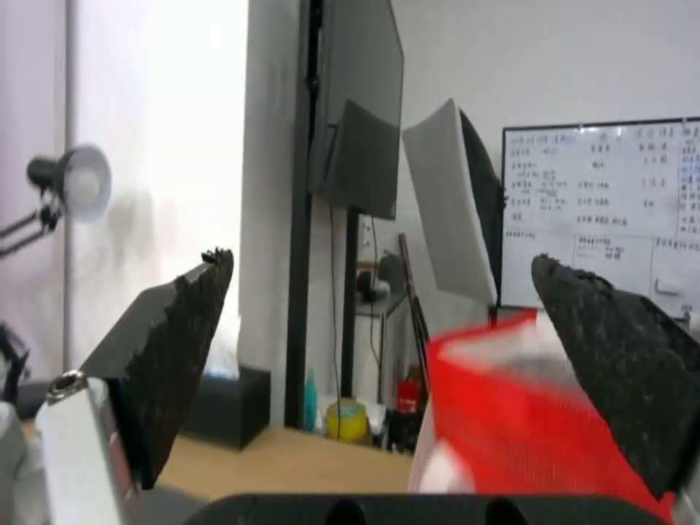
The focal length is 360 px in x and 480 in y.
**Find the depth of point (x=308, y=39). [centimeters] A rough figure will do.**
80 centimeters.

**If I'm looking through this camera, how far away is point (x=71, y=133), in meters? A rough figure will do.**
0.94 meters.

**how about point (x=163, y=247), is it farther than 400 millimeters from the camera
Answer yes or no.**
Yes.

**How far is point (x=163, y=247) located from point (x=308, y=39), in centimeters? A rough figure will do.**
51 centimeters.

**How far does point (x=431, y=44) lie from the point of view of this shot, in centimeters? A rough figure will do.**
250 centimeters.

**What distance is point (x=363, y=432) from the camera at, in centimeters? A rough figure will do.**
113 centimeters.

